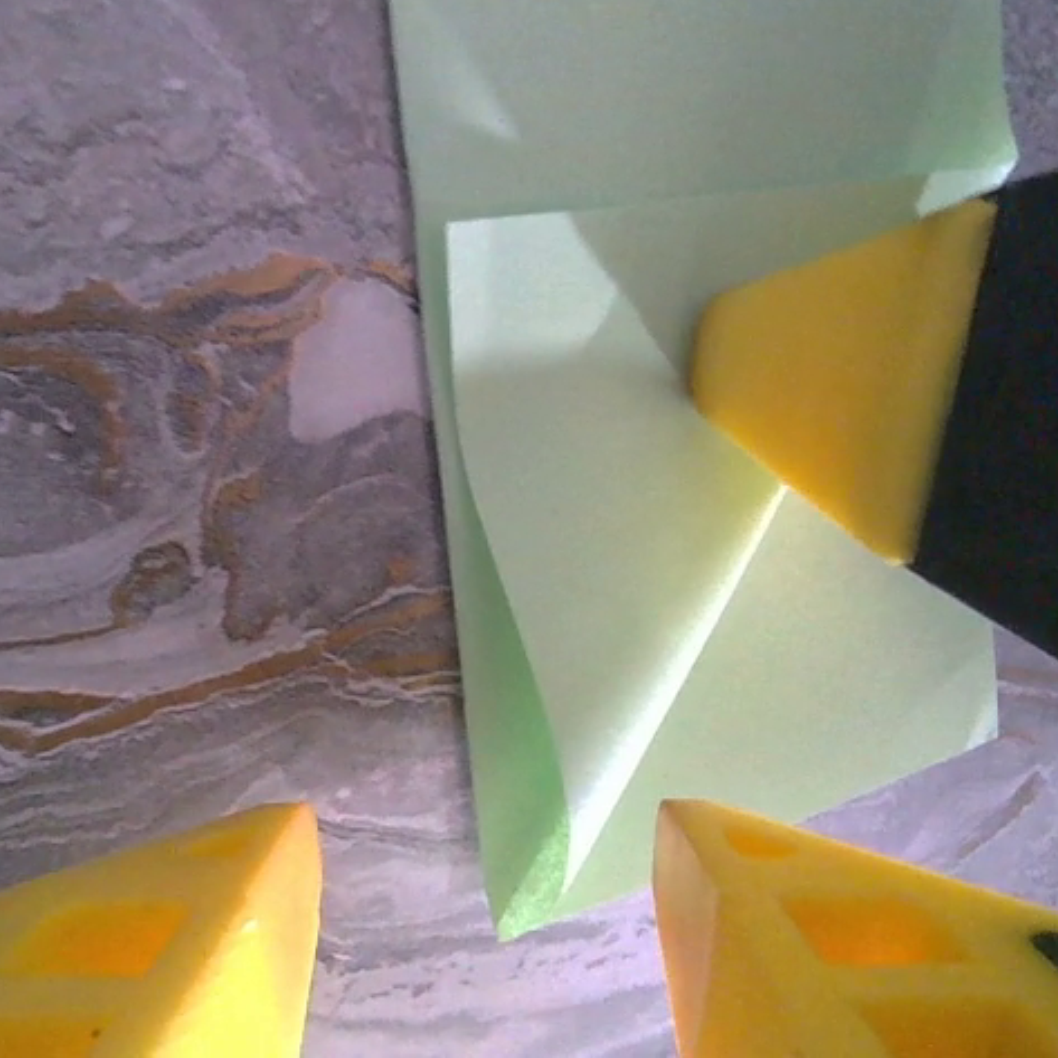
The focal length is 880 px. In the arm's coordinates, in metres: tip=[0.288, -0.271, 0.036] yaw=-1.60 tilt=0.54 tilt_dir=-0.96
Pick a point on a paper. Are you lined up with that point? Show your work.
Paper: pixel (652, 598)
Where the gripper would land: (413, 778)
Error right in the image ≈ 0.034 m
Error up in the image ≈ 0.021 m
Image right, in the arm's axes = (cos(yaw), sin(yaw)) = (cos(-1.60), sin(-1.60)) = (-0.029, -1.000)
Image up, in the arm's axes = (-sin(yaw), cos(yaw)) = (1.000, -0.029)
Move = error right × image right + error up × image up = 0.034 × (-0.029, -1.000) + 0.021 × (1.000, -0.029) = (0.020, -0.035) m
Target = tip + move = (0.288, -0.271) + (0.020, -0.035) = (0.308, -0.306) m
Length of the move = √(0.020² + (-0.035)²) = 0.040 m
Lined up (within 0.02 m)? 0.040 ≥ 0.02, so no
